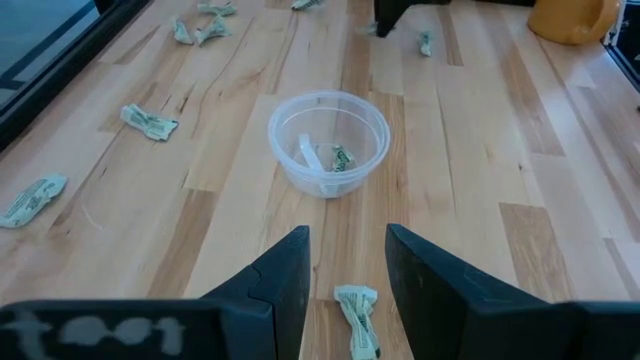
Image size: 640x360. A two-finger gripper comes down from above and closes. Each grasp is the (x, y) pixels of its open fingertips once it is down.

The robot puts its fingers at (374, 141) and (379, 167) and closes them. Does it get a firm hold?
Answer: No

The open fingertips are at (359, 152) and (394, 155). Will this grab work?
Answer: Yes

